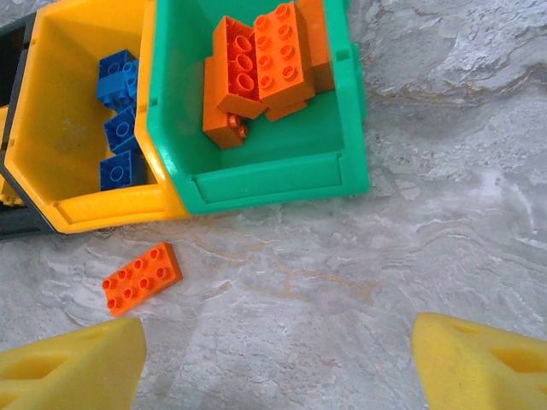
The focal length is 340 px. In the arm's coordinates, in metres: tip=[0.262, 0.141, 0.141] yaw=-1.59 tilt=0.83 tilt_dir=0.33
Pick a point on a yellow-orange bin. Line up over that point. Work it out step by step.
Yellow-orange bin: at (94, 210)
Spot straight below the gripper: (350, 321)
Gap right in the image ≈ -0.174 m
Gap up in the image ≈ 0.082 m
Image right, in the arm's axes = (cos(yaw), sin(yaw)) = (cos(-1.59), sin(-1.59)) = (-0.019, -1.000)
Image up, in the arm's axes = (-sin(yaw), cos(yaw)) = (1.000, -0.019)
Move = gap right · image right + gap up · image up = -0.174 · (-0.019, -1.000) + 0.082 · (1.000, -0.019) = (0.085, 0.172) m
New position = tip + move = (0.262, 0.141) + (0.085, 0.172) = (0.347, 0.313) m
Distance to move = √(0.085² + 0.172²) = 0.192 m
Lined up before the move (within 0.02 m)? 0.192 ≥ 0.02, so no
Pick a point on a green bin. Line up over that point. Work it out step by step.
Green bin: at (273, 181)
Spot straight below the gripper: (350, 321)
Gap right in the image ≈ -0.032 m
Gap up in the image ≈ 0.082 m
Image right, in the arm's axes = (cos(yaw), sin(yaw)) = (cos(-1.59), sin(-1.59)) = (-0.019, -1.000)
Image up, in the arm's axes = (-sin(yaw), cos(yaw)) = (1.000, -0.019)
Move = gap right · image right + gap up · image up = -0.032 · (-0.019, -1.000) + 0.082 · (1.000, -0.019) = (0.083, 0.030) m
New position = tip + move = (0.262, 0.141) + (0.083, 0.030) = (0.345, 0.171) m
Distance to move = √(0.083² + 0.030²) = 0.088 m
Lined up before the move (within 0.02 m)? 0.088 ≥ 0.02, so no
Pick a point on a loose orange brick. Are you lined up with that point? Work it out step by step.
Loose orange brick: at (142, 278)
Spot straight below the gripper: (350, 321)
Gap right in the image ≈ -0.151 m
Gap up in the image ≈ 0.033 m
Image right, in the arm's axes = (cos(yaw), sin(yaw)) = (cos(-1.59), sin(-1.59)) = (-0.019, -1.000)
Image up, in the arm's axes = (-sin(yaw), cos(yaw)) = (1.000, -0.019)
Move = gap right · image right + gap up · image up = -0.151 · (-0.019, -1.000) + 0.033 · (1.000, -0.019) = (0.036, 0.150) m
New position = tip + move = (0.262, 0.141) + (0.036, 0.150) = (0.298, 0.291) m
Distance to move = √(0.036² + 0.150²) = 0.154 m
Lined up (within 0.02 m)? 0.154 ≥ 0.02, so no
